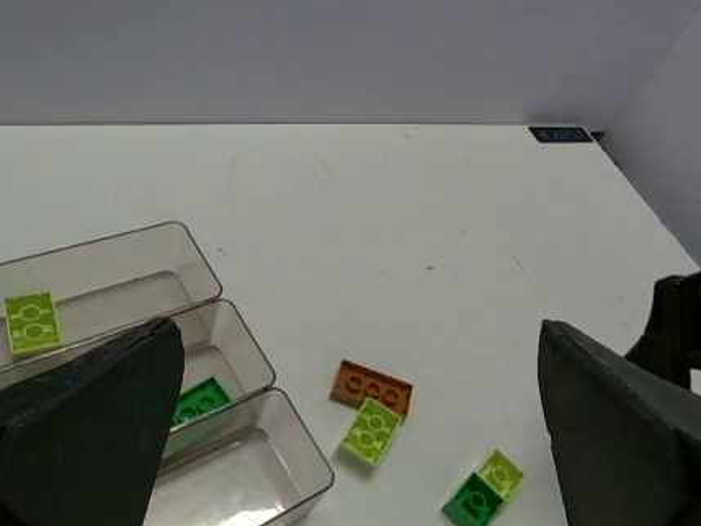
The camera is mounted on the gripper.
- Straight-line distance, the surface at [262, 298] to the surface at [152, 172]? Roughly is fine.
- 0.17 m.
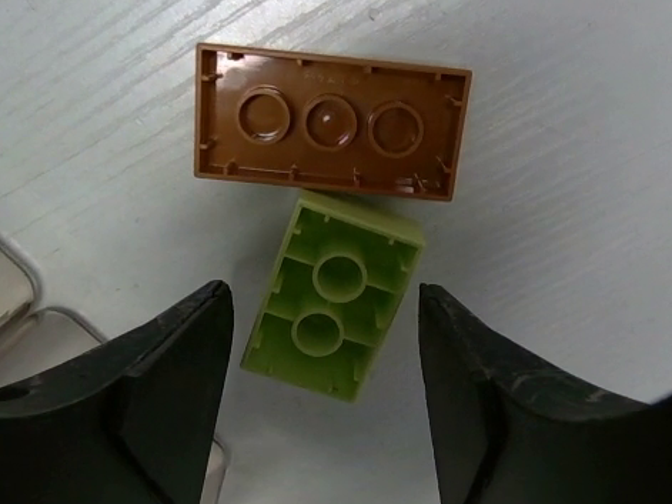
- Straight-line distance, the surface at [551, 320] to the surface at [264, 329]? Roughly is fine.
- 0.08 m.
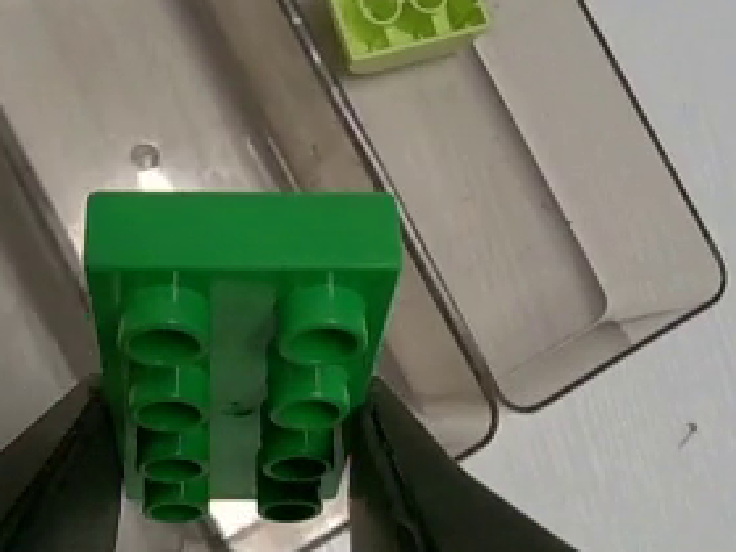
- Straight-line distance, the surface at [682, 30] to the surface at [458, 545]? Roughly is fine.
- 0.32 m.
